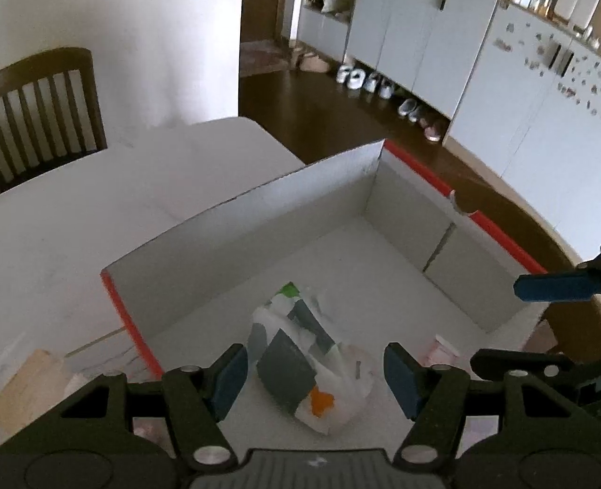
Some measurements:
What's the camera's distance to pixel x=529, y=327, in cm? Roughly 21.0 cm.
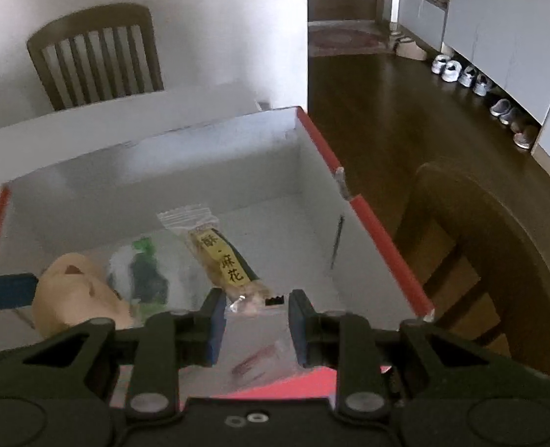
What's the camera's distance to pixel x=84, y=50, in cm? Roughly 98.1 cm.
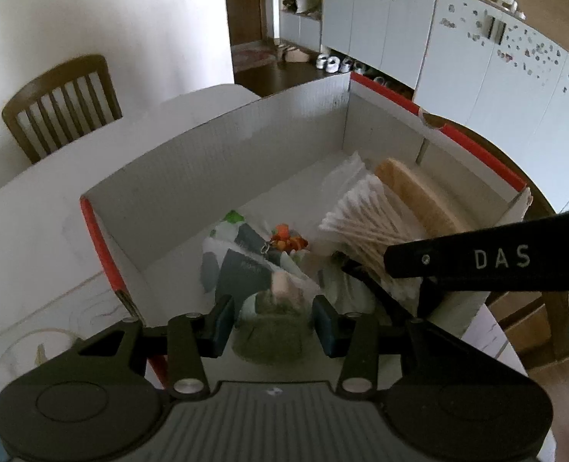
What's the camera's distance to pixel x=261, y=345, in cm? Roughly 13.8 cm.
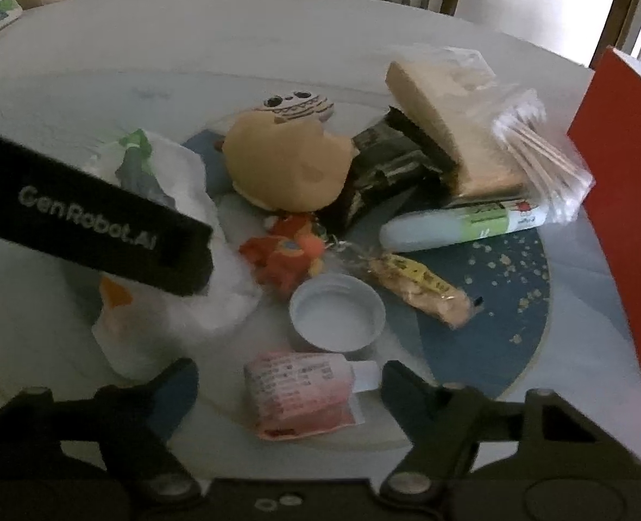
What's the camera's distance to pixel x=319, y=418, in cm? Roughly 14.0 cm.
